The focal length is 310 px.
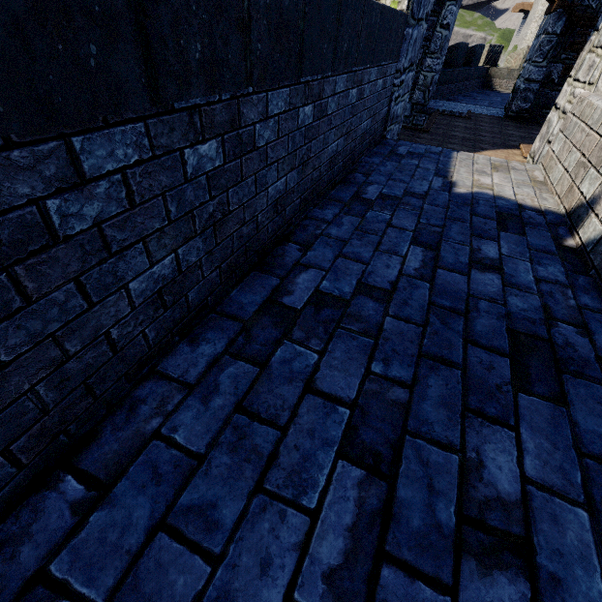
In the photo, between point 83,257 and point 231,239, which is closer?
point 83,257

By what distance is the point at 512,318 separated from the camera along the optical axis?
220cm

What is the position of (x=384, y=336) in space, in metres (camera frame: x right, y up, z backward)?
(0.54, -0.23, -1.99)

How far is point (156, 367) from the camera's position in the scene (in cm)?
169

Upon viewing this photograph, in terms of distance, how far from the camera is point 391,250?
2.80m

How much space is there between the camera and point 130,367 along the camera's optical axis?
5.15ft

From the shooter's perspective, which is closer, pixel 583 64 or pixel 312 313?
pixel 312 313

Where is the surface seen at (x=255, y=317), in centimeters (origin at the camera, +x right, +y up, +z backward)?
(-30, -11, -205)

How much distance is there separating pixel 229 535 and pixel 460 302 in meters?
2.04

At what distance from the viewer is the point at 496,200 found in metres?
3.87

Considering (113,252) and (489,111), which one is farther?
(489,111)

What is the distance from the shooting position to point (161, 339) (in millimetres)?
1727

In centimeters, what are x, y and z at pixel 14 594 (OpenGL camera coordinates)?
(-94, -96, -101)

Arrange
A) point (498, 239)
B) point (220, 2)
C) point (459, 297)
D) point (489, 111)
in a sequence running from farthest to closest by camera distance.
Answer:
point (489, 111) → point (498, 239) → point (459, 297) → point (220, 2)

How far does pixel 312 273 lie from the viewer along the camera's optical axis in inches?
96.6

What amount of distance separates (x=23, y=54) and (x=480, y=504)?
218 cm

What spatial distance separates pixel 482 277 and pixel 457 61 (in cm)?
1652

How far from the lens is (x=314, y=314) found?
2.12m

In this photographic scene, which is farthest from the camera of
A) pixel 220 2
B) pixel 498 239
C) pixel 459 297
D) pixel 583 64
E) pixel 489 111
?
pixel 489 111

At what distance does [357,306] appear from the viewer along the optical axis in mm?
2209

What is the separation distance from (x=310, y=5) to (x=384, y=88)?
3224 millimetres

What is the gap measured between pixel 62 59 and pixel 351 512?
1835 millimetres

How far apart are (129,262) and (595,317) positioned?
3071 mm
